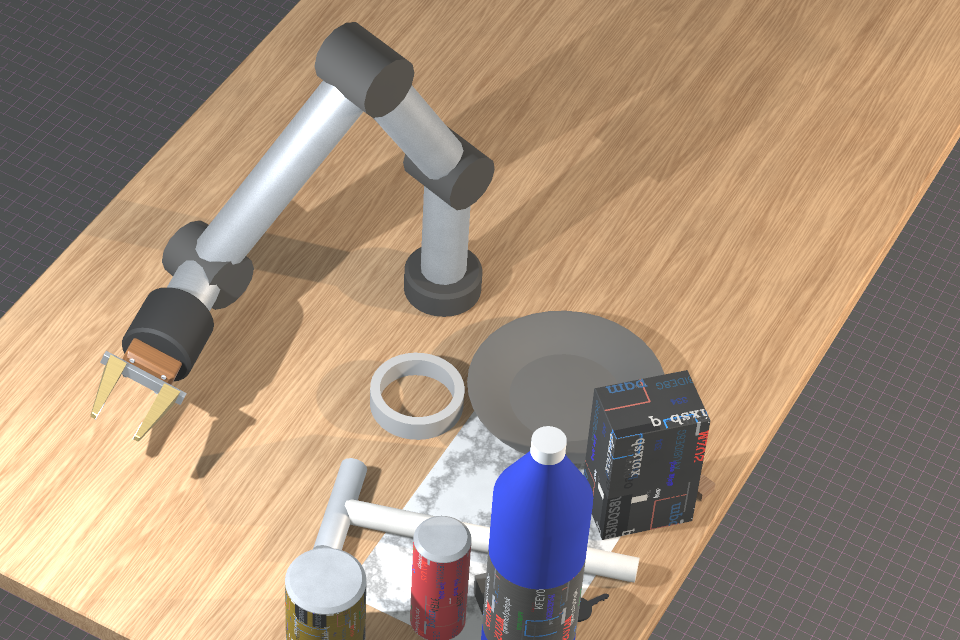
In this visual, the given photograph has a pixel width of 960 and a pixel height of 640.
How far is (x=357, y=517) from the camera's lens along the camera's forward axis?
2.42 metres

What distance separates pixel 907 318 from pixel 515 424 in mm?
1371

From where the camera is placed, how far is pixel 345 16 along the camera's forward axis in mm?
2936

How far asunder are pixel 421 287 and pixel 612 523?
0.35 m

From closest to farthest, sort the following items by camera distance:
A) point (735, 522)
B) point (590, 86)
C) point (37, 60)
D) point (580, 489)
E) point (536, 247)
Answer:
point (580, 489), point (536, 247), point (590, 86), point (735, 522), point (37, 60)

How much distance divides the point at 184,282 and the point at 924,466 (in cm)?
146.5

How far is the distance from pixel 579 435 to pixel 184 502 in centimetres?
40.3

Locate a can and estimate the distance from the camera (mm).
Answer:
(325, 596), 2246 mm

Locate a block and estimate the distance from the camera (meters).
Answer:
(705, 487), 2.476 meters

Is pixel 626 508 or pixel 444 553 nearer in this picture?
pixel 444 553

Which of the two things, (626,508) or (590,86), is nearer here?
(626,508)

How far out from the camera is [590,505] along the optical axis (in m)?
2.17

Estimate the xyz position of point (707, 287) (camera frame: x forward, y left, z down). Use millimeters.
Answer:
(2672, -244, -35)

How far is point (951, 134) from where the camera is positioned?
285.0 centimetres

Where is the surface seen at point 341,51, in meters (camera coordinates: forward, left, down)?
(2.282, 0.127, -0.246)

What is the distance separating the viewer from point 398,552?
7.935 feet

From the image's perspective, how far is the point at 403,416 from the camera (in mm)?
2502

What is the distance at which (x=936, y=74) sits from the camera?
291.7cm

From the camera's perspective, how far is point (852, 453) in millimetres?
3567
